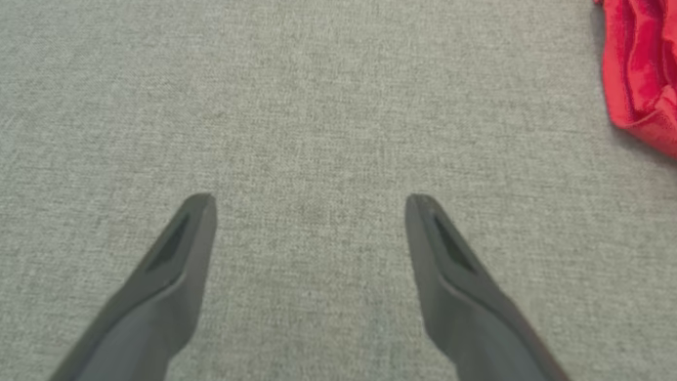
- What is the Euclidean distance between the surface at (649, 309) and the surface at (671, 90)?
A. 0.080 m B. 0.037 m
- A.
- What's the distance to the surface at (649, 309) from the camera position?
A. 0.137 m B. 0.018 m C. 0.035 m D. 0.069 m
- A.
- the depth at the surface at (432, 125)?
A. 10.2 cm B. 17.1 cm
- B.
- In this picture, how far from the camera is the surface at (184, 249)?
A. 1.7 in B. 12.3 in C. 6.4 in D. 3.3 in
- D.
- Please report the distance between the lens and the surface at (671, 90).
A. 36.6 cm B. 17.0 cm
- B.
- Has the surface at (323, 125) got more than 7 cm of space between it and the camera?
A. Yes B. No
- A.
